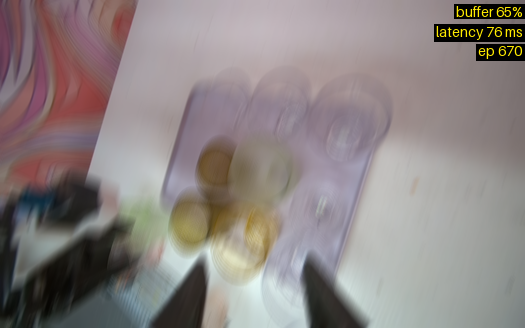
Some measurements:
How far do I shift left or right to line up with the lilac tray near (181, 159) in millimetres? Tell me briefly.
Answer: It's 156 mm to the left.
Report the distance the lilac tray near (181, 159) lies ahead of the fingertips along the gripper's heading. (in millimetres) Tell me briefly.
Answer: 320 mm or so.
